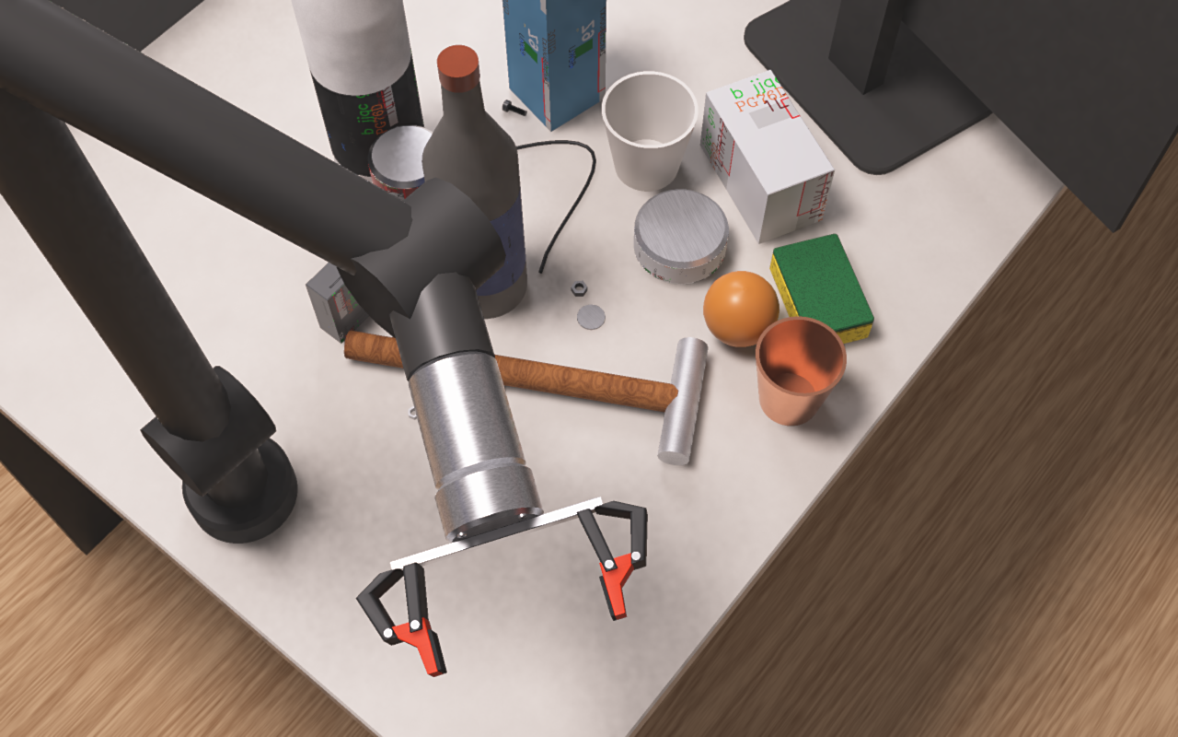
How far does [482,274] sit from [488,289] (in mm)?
384

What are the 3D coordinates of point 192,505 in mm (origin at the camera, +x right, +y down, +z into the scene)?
(-319, 110, 1117)

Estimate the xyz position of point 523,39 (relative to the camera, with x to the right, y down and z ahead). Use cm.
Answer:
(-6.0, -29.9, 126.4)

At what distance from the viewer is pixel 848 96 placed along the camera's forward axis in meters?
1.345

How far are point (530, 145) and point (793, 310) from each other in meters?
0.305

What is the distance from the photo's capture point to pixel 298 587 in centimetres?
112.2

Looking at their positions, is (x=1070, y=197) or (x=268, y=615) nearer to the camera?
(x=268, y=615)

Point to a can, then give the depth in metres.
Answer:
(680,236), 1.239 metres

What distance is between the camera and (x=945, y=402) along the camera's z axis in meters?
1.962

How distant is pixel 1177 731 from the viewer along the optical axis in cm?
174.4

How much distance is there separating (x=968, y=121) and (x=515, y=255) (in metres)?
0.474

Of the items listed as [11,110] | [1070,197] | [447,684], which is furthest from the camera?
[1070,197]

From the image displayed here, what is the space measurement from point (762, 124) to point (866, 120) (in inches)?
5.66

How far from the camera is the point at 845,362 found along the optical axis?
3.707 ft

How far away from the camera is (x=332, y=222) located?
0.770 metres

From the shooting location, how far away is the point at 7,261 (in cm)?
126.9

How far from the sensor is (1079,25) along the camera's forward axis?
1075mm

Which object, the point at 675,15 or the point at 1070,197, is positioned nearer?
the point at 675,15

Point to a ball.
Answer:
(740, 308)
